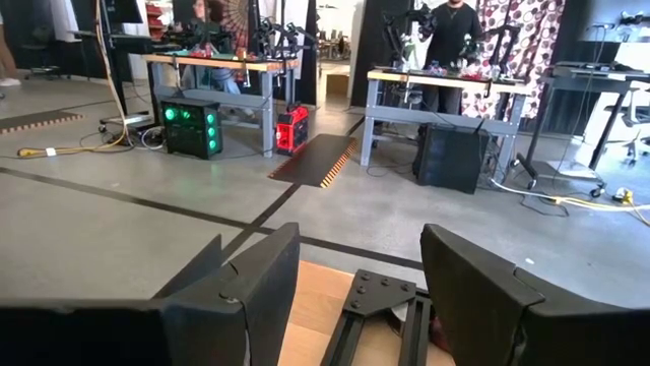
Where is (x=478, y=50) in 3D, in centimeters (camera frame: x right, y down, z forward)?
(128.4, -115.6, 277.9)

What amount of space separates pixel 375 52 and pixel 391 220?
3.367m

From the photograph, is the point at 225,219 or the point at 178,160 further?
the point at 178,160

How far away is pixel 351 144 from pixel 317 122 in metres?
0.931

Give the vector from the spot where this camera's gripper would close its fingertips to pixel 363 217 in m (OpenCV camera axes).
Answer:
(0.223, 0.185, 2.080)

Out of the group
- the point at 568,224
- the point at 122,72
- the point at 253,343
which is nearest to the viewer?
the point at 253,343

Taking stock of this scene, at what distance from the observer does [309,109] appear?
4976mm

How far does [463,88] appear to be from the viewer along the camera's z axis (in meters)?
2.776

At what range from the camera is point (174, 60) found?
287.6cm

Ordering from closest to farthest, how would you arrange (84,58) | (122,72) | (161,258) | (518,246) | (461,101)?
(161,258)
(518,246)
(461,101)
(122,72)
(84,58)

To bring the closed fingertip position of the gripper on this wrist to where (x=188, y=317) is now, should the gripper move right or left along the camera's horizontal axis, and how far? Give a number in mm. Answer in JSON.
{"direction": "left", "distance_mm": 29}

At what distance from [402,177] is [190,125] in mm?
1902

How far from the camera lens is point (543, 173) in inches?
110.90

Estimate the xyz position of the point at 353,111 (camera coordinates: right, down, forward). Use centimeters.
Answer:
(39.7, -114.3, 502.7)

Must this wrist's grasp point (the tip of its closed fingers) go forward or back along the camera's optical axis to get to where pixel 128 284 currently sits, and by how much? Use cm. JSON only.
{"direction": "forward", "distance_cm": 137.6}

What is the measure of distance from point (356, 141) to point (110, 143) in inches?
97.12

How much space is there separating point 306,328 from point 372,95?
8.910ft

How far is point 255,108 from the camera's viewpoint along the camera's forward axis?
291.2 centimetres

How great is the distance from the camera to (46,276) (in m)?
1.500

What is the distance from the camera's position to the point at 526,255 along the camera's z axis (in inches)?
74.97

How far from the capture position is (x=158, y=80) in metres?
3.106

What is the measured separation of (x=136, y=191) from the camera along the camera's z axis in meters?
2.303

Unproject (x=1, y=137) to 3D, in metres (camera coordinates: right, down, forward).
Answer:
(-3.076, -0.457, 3.074)

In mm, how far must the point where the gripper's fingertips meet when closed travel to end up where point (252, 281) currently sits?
48

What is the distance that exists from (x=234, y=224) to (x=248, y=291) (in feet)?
6.626

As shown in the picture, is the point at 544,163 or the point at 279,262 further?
the point at 544,163

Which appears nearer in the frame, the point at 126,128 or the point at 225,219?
the point at 225,219
